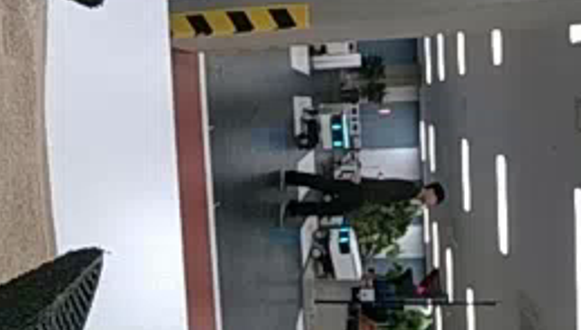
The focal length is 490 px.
Comparing the spot at (12, 185) with the spot at (162, 279), the nearer to the camera is the spot at (12, 185).
The distance between the lens and the spot at (126, 120) is 0.49 meters.
Along the camera's viewing axis, the spot at (510, 46) is 5.46 meters out.
The camera is separated from the spot at (398, 5) by 1.96 meters.
The z-distance from the camera to the spot at (223, 126) is 3.64 meters.
From the lens, the spot at (200, 86) is about 3.17 meters away.
As the crow flies, the spot at (12, 185) to the spot at (162, 279) is 0.27 meters.
